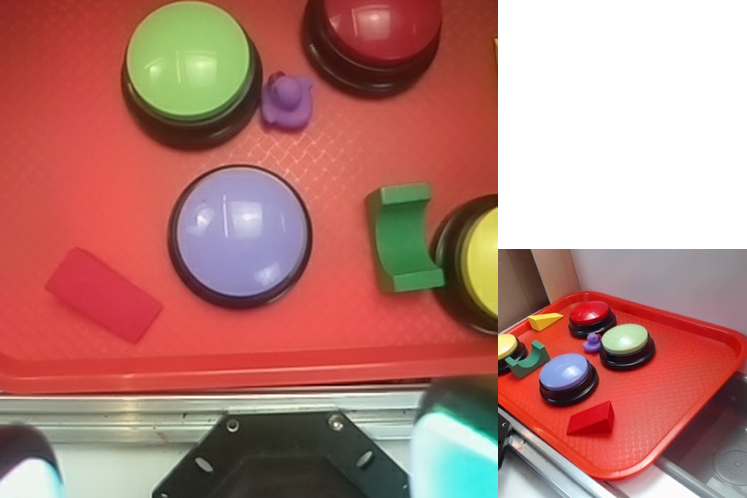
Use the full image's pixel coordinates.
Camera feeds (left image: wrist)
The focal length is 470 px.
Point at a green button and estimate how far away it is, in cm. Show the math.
Pixel: (189, 67)
Edges: (144, 17), (233, 113)
Apparent size = sqrt((233 - 144)^2 + (113 - 17)^2) = 131 px
Real size: about 7.2 cm
Distance from the camera = focal length * real size / apparent size = 470 * 7.2 / 131 = 25.8 cm
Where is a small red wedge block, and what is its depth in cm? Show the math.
Pixel: (104, 295)
Edges: (58, 266), (147, 328)
Apparent size = sqrt((147 - 58)^2 + (328 - 266)^2) = 108 px
Real size: about 6.3 cm
Distance from the camera = focal length * real size / apparent size = 470 * 6.3 / 108 = 27.4 cm
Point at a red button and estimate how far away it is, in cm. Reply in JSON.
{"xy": [376, 13], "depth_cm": 25.8}
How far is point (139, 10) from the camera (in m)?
0.291
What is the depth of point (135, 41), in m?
0.255
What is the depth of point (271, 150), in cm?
28.7
